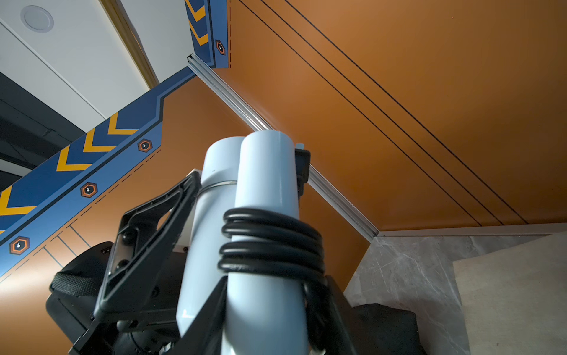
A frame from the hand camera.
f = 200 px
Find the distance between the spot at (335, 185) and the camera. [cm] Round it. Somewhere near 73 centimeters.
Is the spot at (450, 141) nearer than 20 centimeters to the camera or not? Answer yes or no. no
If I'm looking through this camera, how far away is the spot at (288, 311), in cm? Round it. The spot at (288, 311) sits about 7 centimeters away.
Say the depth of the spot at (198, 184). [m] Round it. Depth: 0.12 meters.
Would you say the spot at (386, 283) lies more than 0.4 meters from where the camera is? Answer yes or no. yes
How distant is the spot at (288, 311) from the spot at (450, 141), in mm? Close to 440 millimeters.
